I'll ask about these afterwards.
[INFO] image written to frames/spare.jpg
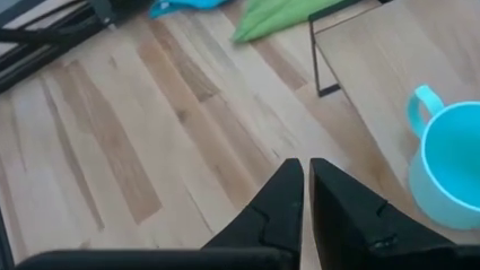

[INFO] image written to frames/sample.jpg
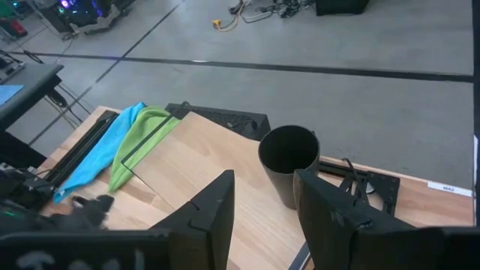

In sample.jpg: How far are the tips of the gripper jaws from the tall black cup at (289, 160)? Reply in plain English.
Something like 27.2 cm.
